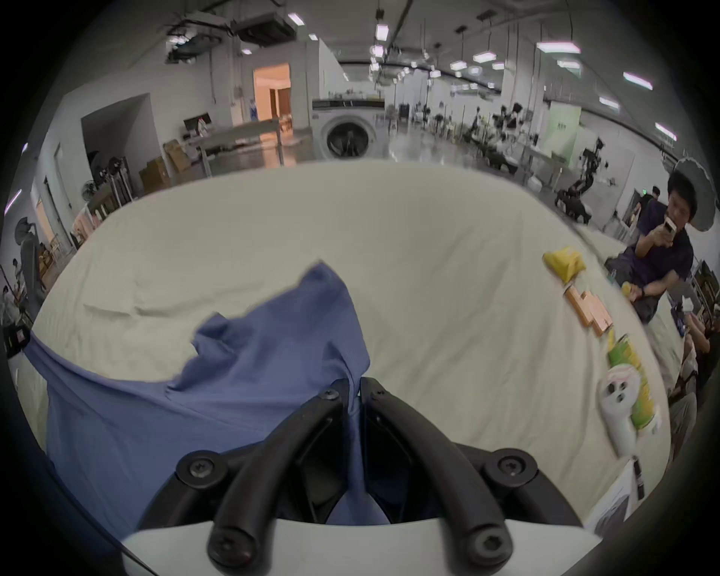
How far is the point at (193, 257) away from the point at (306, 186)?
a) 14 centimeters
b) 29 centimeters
b
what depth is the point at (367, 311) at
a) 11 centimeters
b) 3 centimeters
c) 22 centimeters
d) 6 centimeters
c
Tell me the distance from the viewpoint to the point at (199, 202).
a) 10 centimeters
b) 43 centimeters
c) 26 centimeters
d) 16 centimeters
b
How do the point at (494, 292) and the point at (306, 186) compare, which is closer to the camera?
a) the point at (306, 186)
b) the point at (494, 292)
b
